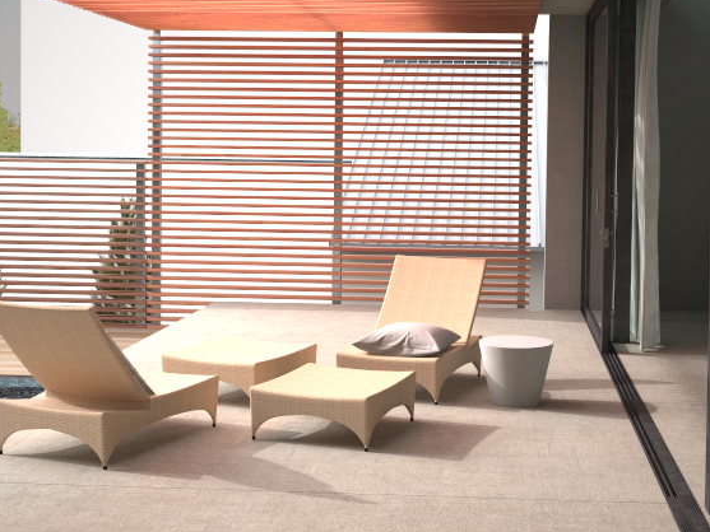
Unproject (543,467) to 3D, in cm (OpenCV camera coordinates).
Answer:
(96, 103, 577)

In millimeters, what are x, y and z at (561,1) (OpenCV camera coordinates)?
(1878, -2408, 10022)

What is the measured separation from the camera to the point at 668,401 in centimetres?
715

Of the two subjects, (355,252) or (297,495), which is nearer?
(297,495)

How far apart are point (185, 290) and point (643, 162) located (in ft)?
29.5

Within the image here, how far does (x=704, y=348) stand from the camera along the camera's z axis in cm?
905

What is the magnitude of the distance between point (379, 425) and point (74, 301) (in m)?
6.22

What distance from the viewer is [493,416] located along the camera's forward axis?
6.85 meters

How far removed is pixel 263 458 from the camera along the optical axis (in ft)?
19.6

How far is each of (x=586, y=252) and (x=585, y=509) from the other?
227 inches

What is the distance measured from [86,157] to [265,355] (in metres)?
14.5

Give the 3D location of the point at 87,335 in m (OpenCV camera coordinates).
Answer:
(-1.31, 0.34, 5.72)

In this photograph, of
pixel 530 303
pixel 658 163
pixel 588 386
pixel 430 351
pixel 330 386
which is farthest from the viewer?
pixel 530 303

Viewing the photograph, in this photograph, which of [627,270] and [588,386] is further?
[627,270]

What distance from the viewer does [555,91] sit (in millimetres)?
11091

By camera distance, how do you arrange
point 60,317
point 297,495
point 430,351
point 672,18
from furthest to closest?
1. point 672,18
2. point 430,351
3. point 60,317
4. point 297,495

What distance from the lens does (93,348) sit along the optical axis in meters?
5.78

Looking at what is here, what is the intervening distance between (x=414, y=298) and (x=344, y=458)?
2297 mm

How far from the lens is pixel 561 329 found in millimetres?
10111

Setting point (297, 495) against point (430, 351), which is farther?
point (430, 351)

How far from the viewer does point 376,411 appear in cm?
617

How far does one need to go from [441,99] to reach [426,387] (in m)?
4.84

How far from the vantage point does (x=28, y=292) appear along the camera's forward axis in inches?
476
